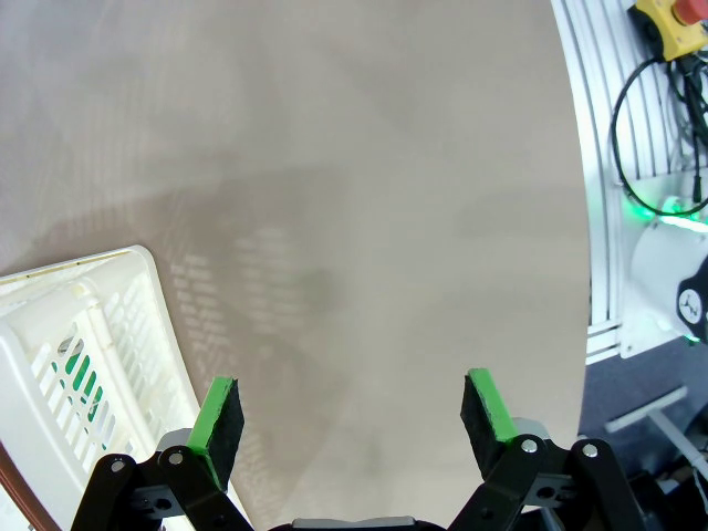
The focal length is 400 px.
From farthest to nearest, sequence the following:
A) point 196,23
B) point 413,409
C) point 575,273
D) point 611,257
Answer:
point 611,257 > point 413,409 > point 575,273 > point 196,23

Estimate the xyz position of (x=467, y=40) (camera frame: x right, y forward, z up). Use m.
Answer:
(0.081, 0.244, 0.163)

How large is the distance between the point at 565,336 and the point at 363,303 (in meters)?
0.179

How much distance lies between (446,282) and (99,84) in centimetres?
31.8

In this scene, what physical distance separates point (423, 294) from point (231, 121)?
0.189 metres

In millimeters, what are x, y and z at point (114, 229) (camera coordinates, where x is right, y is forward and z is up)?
(-193, 285, 34)

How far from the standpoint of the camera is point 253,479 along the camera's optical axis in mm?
360

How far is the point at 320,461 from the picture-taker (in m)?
0.349

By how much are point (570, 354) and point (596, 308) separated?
174mm

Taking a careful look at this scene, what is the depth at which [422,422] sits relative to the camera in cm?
33.4

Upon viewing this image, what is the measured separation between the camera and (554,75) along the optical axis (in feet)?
0.816

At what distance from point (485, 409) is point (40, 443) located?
0.711 feet

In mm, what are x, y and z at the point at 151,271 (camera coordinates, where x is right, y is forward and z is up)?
(-157, 286, 0)

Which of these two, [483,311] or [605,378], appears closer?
[483,311]

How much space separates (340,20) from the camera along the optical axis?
0.790 feet

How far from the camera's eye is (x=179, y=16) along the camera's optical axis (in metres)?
0.237

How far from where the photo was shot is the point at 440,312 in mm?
303

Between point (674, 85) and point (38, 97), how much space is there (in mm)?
704

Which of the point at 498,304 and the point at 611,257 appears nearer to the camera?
the point at 498,304

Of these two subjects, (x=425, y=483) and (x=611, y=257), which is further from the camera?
(x=611, y=257)

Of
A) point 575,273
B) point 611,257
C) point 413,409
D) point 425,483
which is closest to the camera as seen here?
point 575,273

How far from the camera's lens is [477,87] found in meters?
0.254

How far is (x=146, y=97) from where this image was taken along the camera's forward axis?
255 millimetres
